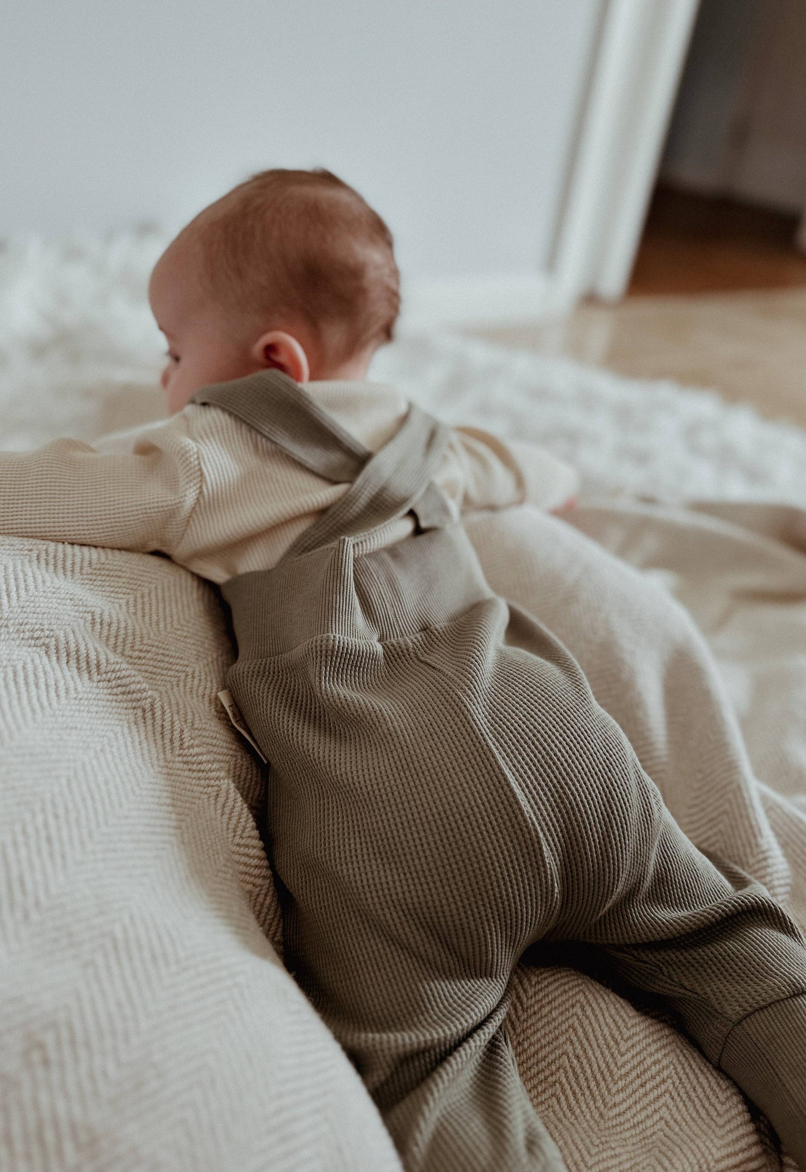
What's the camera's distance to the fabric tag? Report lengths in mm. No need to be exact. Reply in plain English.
The fabric tag is at a depth of 809 mm.
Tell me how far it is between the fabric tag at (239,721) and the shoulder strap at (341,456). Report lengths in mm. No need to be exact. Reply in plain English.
From the fabric tag at (239,721) to the shoulder strap at (341,456) it is 175 mm.
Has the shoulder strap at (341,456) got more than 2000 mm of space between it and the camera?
no
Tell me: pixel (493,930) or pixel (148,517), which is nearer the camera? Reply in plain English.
For pixel (493,930) versus pixel (148,517), closer to the camera is pixel (493,930).
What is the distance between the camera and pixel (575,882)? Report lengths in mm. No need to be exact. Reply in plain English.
The camera sees pixel (575,882) at a depth of 737 mm.
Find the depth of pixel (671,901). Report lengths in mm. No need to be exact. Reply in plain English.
From the look of it, pixel (671,901) is 760 mm from the camera.
